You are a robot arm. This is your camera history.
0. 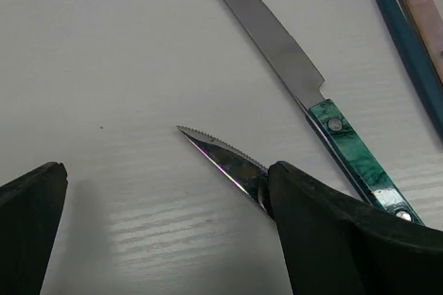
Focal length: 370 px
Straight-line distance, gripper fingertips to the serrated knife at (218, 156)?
Approx. 2.7 centimeters.
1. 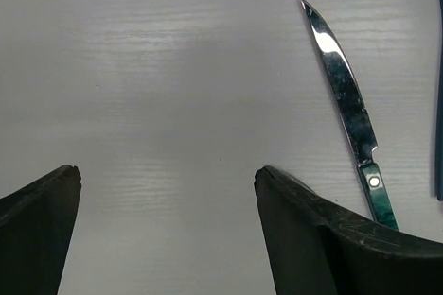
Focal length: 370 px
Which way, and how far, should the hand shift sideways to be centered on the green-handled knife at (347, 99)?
11.7 centimeters right.
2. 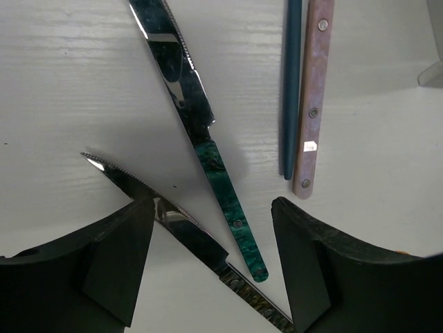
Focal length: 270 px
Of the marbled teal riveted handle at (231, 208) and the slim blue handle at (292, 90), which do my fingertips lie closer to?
The marbled teal riveted handle.
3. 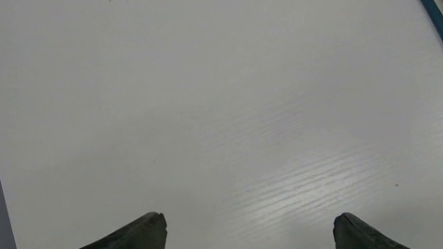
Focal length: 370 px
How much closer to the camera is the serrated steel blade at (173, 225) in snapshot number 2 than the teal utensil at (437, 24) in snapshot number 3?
7.7 centimeters.
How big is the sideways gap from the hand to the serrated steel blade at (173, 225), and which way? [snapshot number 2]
2.5 centimeters left.
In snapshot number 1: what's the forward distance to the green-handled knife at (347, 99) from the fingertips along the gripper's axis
Approx. 8.9 centimeters.
